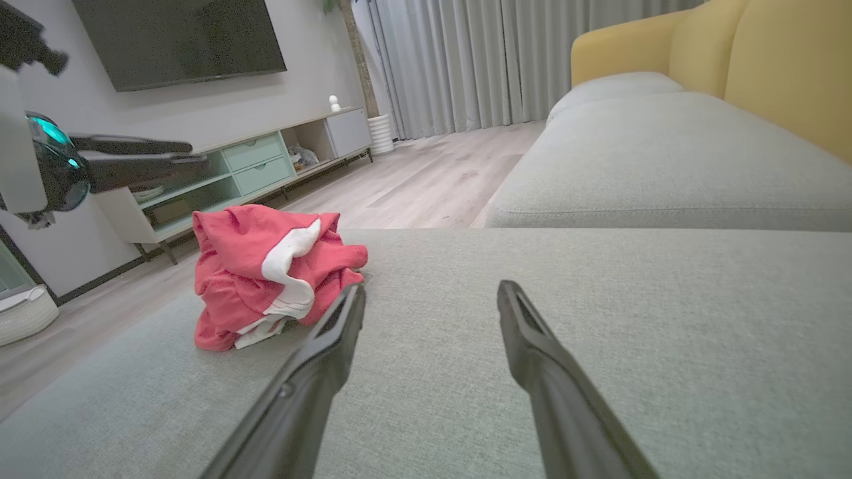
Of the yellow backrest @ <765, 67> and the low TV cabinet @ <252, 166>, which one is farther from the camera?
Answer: the low TV cabinet
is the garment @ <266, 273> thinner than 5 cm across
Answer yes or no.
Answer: no
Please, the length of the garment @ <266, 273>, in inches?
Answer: approximately 6.3 in
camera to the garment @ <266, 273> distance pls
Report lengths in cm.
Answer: approximately 25.3 cm
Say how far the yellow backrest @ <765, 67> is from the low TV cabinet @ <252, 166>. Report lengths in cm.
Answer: approximately 237.9 cm
